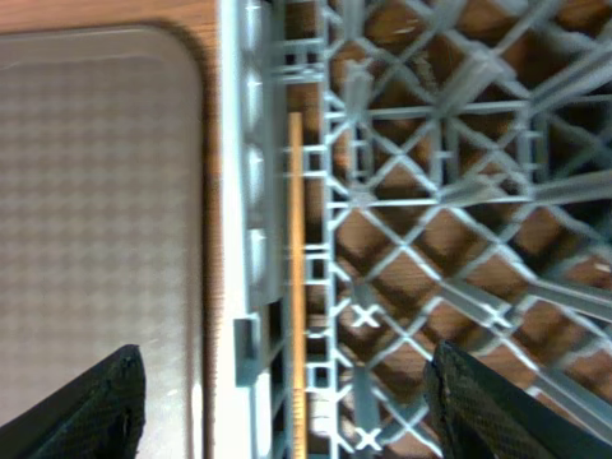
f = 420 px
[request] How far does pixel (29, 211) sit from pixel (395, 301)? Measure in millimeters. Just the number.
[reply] 265
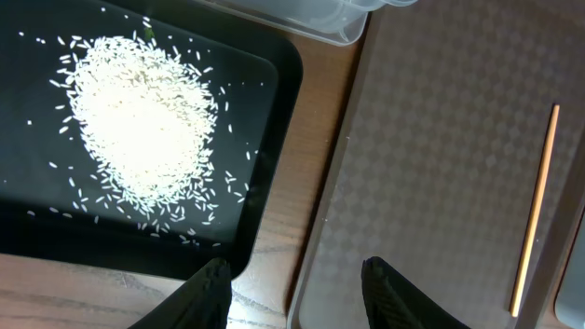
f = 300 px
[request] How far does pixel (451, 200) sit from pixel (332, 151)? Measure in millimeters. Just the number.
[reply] 140
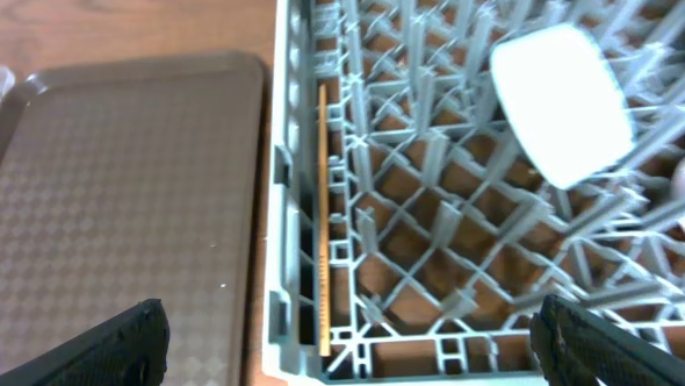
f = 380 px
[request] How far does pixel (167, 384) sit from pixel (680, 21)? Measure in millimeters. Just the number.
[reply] 500
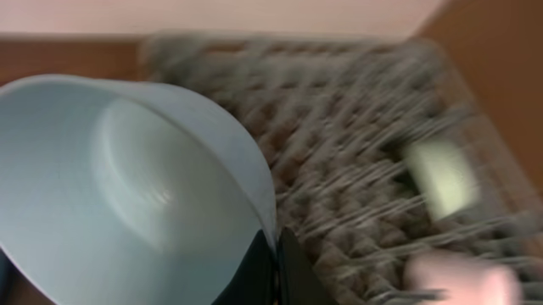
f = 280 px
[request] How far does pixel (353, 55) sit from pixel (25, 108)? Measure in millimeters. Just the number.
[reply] 476
